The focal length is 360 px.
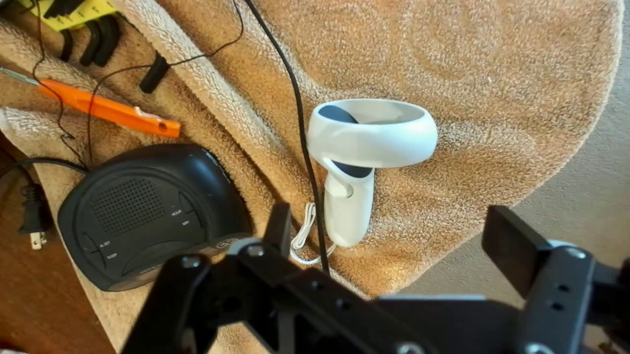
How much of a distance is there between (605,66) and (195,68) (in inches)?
13.95

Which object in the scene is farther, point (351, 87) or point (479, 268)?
point (479, 268)

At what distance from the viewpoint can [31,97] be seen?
11.20 inches

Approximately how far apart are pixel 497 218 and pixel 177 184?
0.696 feet

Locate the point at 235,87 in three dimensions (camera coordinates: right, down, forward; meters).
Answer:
(-0.068, -0.075, 0.298)

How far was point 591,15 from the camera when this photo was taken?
0.313m

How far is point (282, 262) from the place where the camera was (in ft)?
0.360

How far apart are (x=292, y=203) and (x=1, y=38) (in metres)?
0.241

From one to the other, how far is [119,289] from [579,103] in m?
0.437

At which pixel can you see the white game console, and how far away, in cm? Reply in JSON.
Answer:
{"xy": [349, 212], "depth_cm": 30.5}

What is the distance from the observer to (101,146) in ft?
0.954

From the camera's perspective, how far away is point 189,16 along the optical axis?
11.10 inches

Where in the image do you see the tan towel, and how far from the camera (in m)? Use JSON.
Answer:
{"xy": [467, 59], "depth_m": 0.312}

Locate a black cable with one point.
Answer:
(298, 99)

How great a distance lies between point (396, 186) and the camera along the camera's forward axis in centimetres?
33.4

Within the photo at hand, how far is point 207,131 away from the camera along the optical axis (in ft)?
0.937

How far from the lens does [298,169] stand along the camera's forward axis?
12.14 inches

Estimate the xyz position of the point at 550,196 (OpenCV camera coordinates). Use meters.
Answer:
(0.793, 0.062, 1.229)

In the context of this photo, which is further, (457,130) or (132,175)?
(457,130)

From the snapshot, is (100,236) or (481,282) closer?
(100,236)
